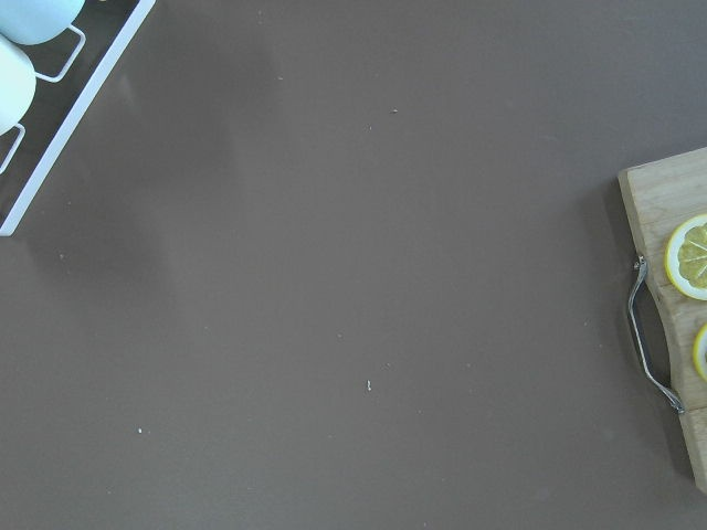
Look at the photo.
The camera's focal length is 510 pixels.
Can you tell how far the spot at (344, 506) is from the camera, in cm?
39.2 cm.

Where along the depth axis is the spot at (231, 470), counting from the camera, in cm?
39.9 cm.

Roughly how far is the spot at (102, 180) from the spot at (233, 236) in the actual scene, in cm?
11.4 cm.

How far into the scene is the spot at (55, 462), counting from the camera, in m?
0.412 m.

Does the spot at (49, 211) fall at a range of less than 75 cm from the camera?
Yes.

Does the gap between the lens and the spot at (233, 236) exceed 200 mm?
Yes.

